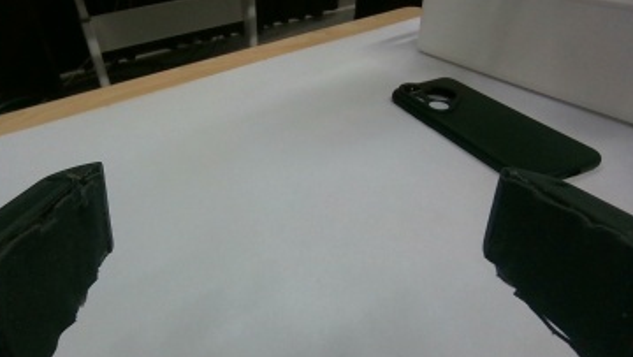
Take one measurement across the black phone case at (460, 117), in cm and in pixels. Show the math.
True span ≈ 16.0 cm
Edge pixels: (399, 86), (574, 174)
Span in pixels = sqrt((574 - 399)^2 + (174 - 86)^2) = 196 px
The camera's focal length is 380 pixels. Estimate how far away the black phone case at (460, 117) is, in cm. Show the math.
Depth = focal length * true span / span in pixels = 380 * 16.0 / 196 = 31.0 cm
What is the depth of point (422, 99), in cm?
36.2
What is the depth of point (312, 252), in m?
0.236
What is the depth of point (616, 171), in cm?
28.4
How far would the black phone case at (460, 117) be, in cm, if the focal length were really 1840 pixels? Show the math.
Depth = focal length * true span / span in pixels = 1840 * 16.0 / 196 = 150.2 cm
